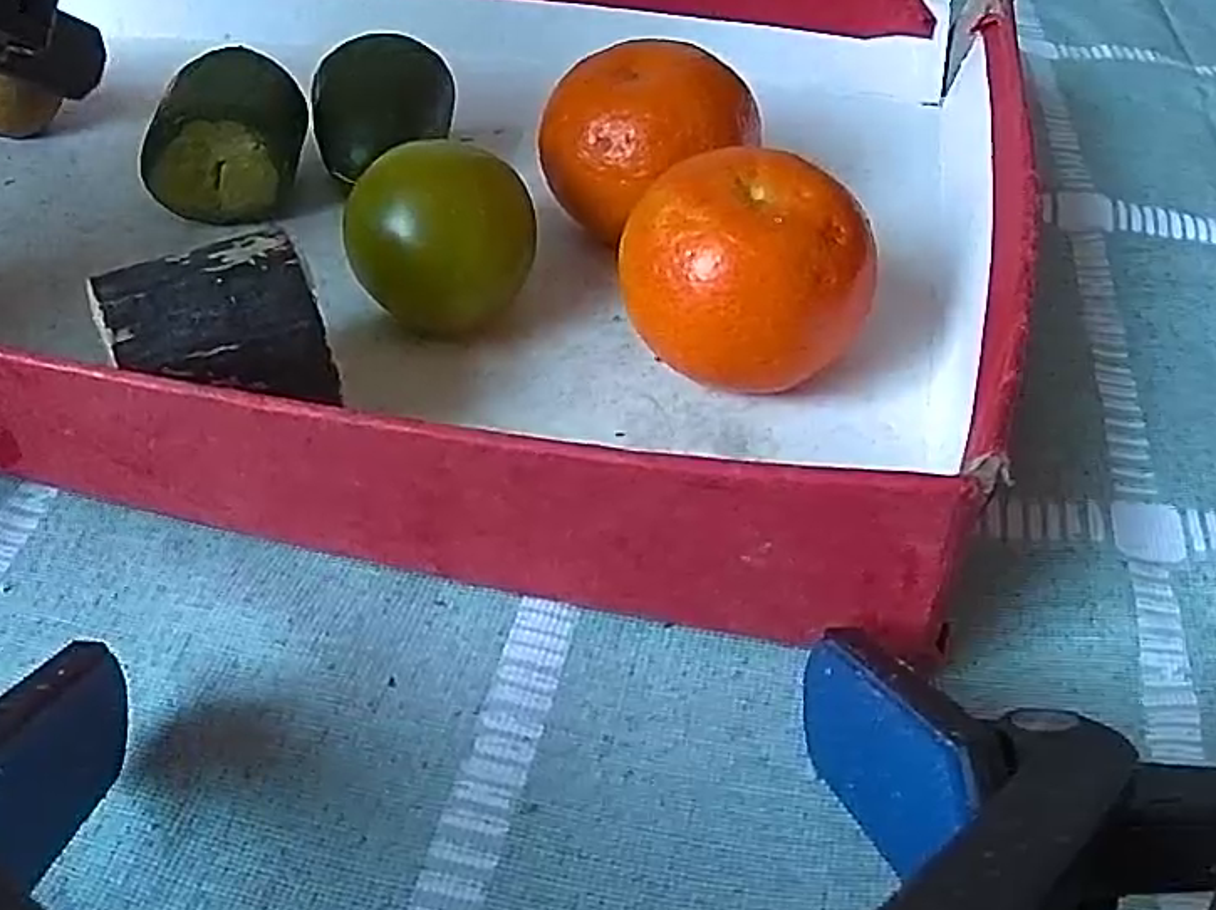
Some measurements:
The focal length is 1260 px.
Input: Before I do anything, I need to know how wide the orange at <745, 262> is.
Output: 4.4 centimeters.
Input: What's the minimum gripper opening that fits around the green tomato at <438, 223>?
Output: 3.6 centimeters.
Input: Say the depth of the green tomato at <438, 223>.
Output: 21.9 centimeters.
